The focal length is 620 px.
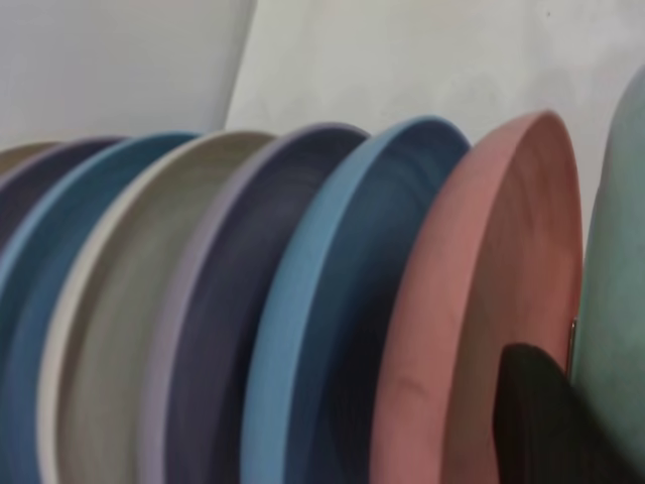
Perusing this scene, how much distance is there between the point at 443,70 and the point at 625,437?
325 mm

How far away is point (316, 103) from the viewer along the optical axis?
1.398 ft

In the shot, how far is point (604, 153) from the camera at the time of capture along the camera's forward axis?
33.2 centimetres

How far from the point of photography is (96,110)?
0.448 m

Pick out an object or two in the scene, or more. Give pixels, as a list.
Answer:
- salmon-pink plate (484,303)

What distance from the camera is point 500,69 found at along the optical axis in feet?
1.233

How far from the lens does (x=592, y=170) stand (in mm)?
338

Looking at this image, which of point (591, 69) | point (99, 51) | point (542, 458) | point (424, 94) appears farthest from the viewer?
point (99, 51)

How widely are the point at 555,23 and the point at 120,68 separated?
0.975 feet

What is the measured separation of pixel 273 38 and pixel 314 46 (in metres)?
0.038

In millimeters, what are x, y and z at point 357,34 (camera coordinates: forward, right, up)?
(426, 19, 147)

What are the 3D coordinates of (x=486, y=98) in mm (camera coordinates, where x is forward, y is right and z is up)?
(375, 94, 91)

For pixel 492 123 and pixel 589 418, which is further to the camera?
pixel 492 123

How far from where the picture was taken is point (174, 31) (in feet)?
1.551

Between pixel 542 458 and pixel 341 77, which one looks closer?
pixel 542 458

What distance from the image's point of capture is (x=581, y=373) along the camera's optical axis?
0.378 ft

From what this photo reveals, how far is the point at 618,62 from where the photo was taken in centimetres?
34.8

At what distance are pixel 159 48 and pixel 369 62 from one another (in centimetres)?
16.4
